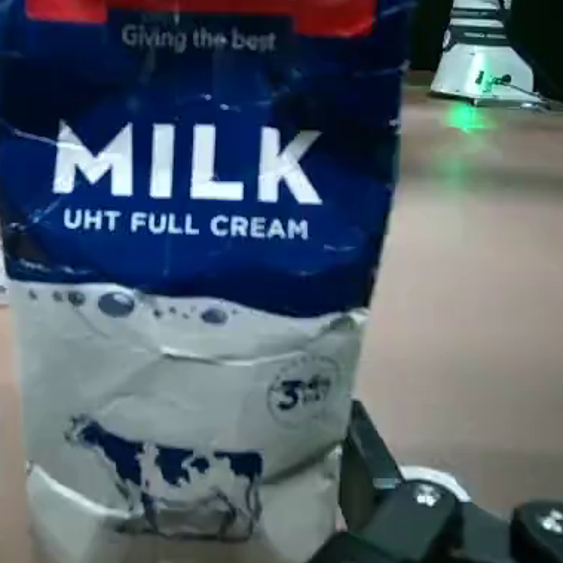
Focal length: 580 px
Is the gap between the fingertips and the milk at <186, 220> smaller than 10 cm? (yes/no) yes
